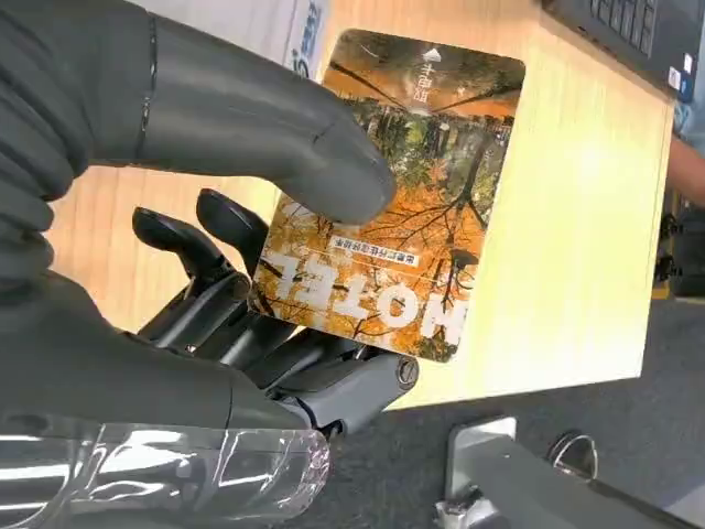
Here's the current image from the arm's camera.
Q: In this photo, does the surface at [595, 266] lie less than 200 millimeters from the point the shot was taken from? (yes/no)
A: no
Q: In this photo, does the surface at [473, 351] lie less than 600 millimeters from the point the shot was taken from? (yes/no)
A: yes
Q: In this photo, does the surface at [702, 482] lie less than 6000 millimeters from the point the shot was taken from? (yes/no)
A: yes
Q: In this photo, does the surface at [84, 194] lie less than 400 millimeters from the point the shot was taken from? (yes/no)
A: yes
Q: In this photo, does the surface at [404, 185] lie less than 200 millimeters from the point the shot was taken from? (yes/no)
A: yes
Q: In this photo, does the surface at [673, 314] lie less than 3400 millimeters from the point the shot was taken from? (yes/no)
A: yes
